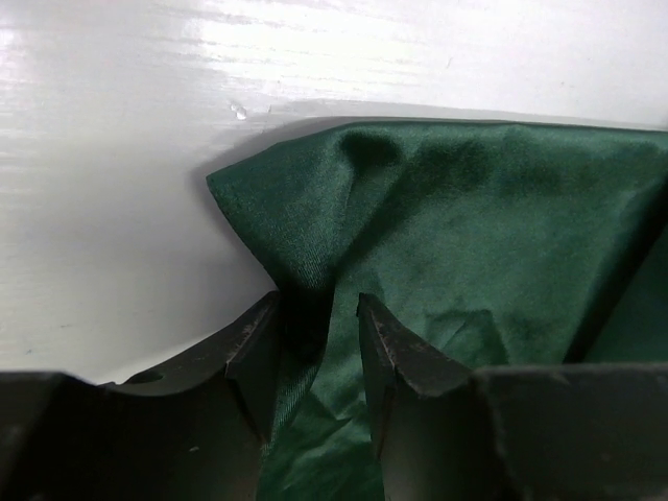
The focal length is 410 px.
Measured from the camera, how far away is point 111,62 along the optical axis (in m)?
0.10

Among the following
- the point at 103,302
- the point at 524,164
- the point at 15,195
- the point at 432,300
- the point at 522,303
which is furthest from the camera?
the point at 522,303

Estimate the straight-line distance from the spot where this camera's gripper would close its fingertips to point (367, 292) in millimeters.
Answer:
29

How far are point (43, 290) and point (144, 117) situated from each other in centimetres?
5.5

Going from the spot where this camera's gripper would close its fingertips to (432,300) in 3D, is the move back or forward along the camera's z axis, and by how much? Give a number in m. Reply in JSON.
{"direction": "forward", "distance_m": 0.045}

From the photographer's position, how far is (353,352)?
7.21 inches

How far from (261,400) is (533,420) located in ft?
0.30

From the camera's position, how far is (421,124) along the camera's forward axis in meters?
0.14

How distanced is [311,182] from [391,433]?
3.14 inches

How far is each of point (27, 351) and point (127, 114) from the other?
0.07 metres

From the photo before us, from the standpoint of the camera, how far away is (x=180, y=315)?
134mm

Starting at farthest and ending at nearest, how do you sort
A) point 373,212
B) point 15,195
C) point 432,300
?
point 432,300 > point 373,212 > point 15,195

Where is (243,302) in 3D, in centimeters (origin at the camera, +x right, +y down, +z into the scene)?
(-3.3, 1.6, 14.4)

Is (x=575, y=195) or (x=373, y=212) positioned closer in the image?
(x=373, y=212)

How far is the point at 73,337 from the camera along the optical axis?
12.1 centimetres

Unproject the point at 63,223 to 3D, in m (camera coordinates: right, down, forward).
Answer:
(-0.072, -0.009, 0.107)

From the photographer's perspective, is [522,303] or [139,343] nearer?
[139,343]

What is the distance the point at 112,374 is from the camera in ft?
0.43

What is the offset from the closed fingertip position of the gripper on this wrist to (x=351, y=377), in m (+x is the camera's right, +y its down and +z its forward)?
(0.012, 0.040, 0.040)

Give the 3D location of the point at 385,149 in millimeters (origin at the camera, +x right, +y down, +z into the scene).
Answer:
(16, -36, 138)

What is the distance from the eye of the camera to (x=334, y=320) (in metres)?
0.17

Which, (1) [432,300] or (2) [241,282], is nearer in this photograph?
(2) [241,282]

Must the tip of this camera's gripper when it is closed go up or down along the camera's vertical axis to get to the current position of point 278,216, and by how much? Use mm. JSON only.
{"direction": "up", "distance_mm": 29}

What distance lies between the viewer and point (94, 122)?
0.10 meters

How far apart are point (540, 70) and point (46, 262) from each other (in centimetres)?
18.4

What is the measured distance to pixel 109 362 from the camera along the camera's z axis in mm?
130

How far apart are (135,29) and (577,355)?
0.30 metres
